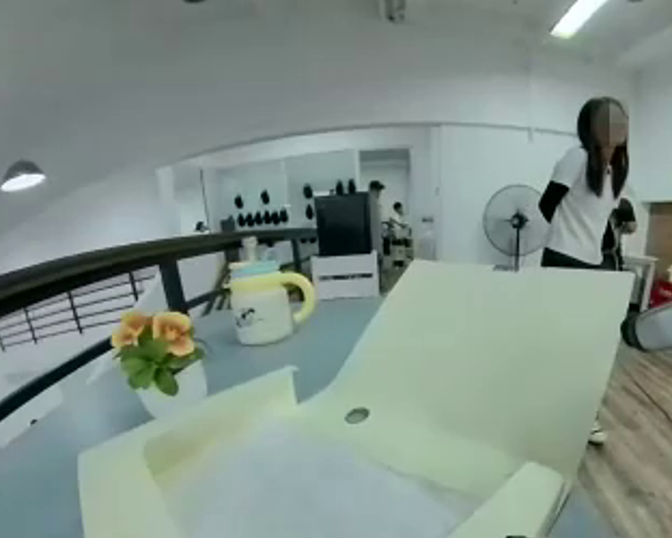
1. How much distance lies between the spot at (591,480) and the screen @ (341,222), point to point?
That's roughly 2108 millimetres.
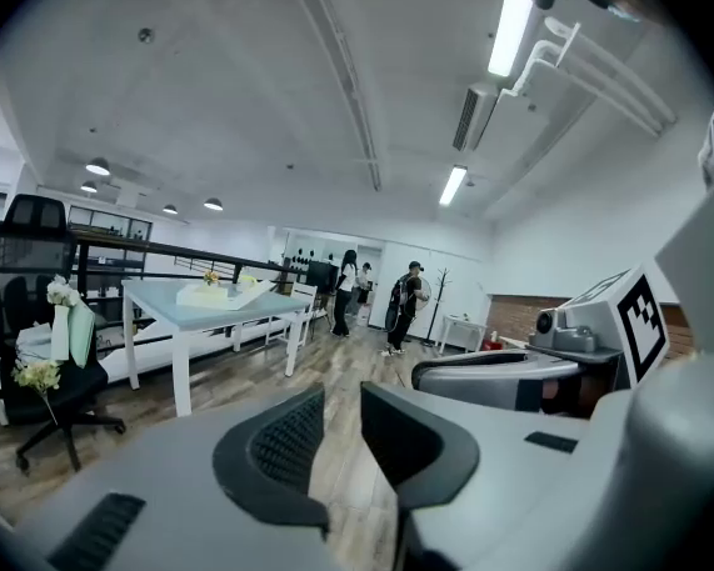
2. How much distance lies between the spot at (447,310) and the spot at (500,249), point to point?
That's roughly 1810 millimetres.
